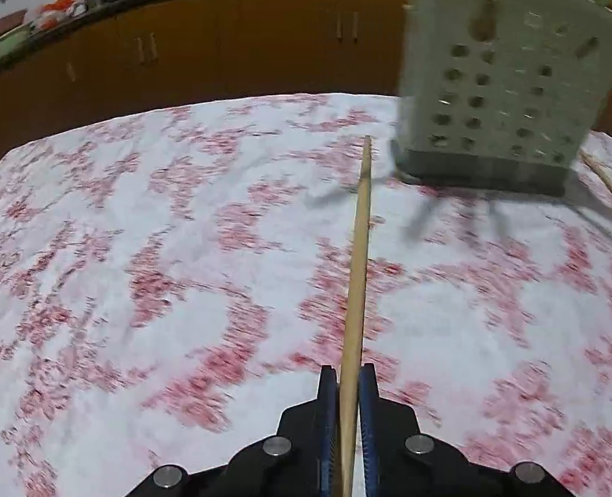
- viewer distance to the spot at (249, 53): 1196 millimetres.
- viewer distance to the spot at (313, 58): 1208 millimetres.
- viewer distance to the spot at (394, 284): 159 millimetres.
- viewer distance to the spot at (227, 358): 137 millimetres.
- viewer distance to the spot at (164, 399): 124 millimetres.
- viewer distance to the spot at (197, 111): 312 millimetres.
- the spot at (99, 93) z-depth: 1258 millimetres.
